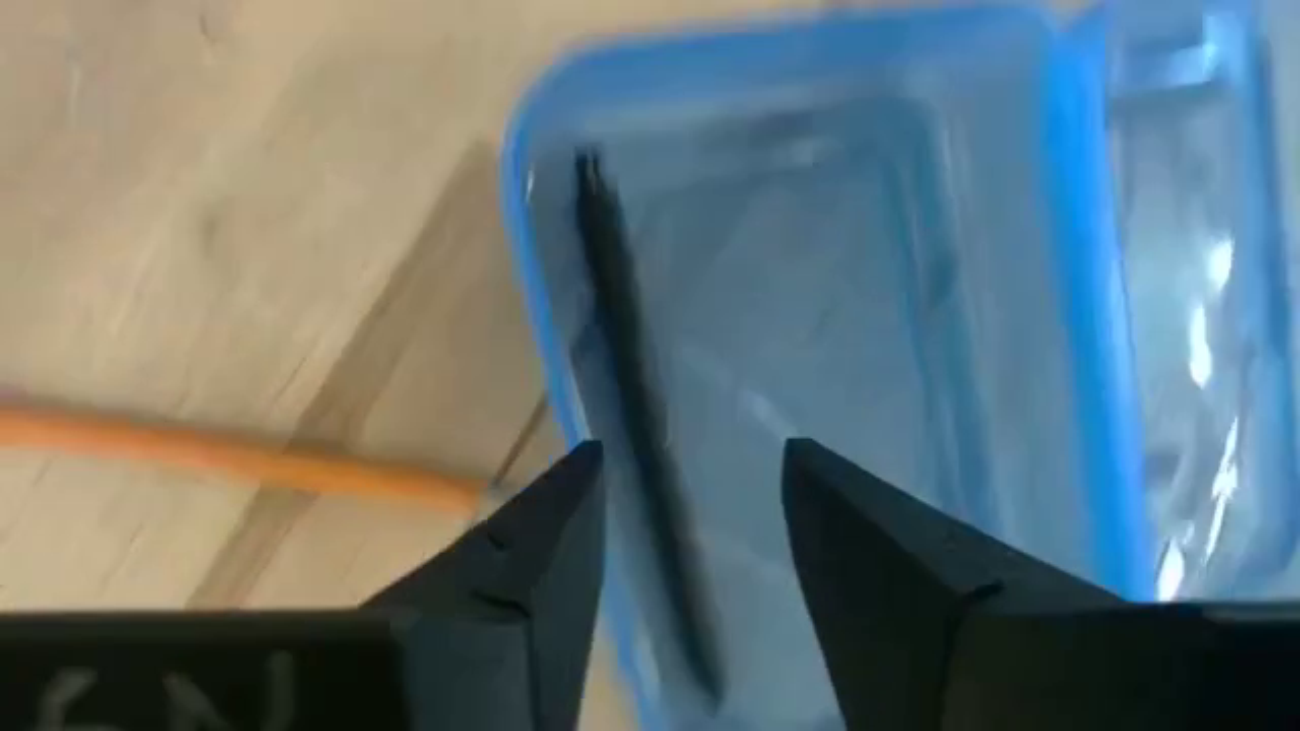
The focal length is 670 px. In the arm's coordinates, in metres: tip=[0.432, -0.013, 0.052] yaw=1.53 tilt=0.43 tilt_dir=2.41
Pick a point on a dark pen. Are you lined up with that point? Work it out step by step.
Dark pen: at (644, 421)
Spot straight below the gripper: (622, 429)
Offset right in the picture ≈ 0.005 m
Offset up in the picture ≈ 0.002 m
Picture right, in the arm's axes = (cos(yaw), sin(yaw)) = (cos(1.53), sin(1.53)) = (0.041, 0.999)
Picture up, in the arm's axes = (-sin(yaw), cos(yaw)) = (-0.999, 0.041)
Move = offset right × picture right + offset up × picture up = 0.005 × (0.041, 0.999) + 0.002 × (-0.999, 0.041) = (-0.002, 0.005) m
Target = tip + move = (0.432, -0.013) + (-0.002, 0.005) = (0.430, -0.008) m
Length of the move = √((-0.002)² + 0.005²) = 0.005 m
Lined up (within 0.02 m)? 0.005 < 0.02, so yes
